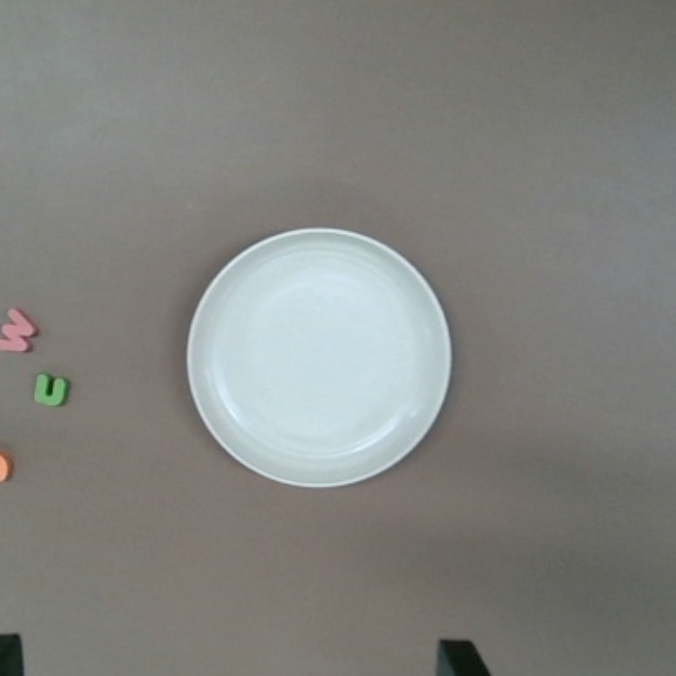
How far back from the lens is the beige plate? 55.1 cm
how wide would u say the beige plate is 20.1 cm
